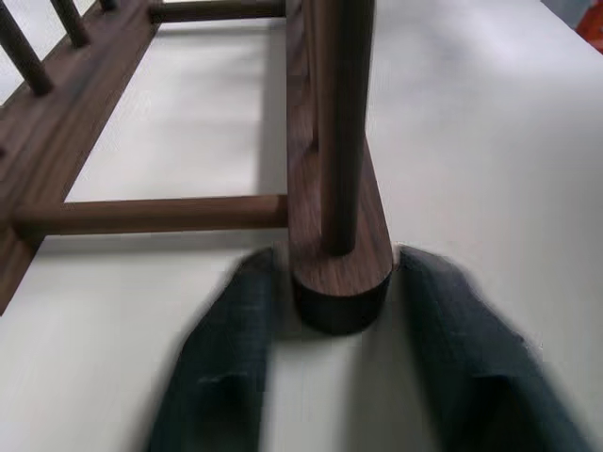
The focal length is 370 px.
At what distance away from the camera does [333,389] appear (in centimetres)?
9.0

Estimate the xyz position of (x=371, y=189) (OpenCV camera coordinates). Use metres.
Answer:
(0.020, -0.011, 0.103)

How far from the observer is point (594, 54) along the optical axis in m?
0.206

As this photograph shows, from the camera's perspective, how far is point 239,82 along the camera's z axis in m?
0.196

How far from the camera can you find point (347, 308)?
3.35 inches

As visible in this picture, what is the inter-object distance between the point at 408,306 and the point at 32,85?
16.6cm

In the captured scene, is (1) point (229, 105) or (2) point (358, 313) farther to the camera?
(1) point (229, 105)

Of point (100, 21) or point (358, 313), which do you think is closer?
point (358, 313)

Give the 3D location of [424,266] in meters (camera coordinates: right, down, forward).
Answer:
(0.029, 0.009, 0.087)

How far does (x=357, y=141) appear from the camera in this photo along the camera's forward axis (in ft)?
0.221

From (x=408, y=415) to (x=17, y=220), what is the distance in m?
0.126

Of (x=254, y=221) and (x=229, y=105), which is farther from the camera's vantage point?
(x=229, y=105)

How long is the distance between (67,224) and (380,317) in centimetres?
9.9

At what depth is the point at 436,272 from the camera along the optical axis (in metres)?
0.083

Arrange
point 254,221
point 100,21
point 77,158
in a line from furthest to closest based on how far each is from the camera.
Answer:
1. point 100,21
2. point 77,158
3. point 254,221

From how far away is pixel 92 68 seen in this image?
17.3cm

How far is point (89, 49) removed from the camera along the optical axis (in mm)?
180

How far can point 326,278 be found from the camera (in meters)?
0.084

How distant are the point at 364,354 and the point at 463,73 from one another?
167mm

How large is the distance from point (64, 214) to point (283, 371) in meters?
0.083

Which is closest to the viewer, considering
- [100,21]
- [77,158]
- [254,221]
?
[254,221]

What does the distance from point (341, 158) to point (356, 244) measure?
0.091 feet

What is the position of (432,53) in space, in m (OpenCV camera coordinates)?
(0.075, -0.100, 0.210)
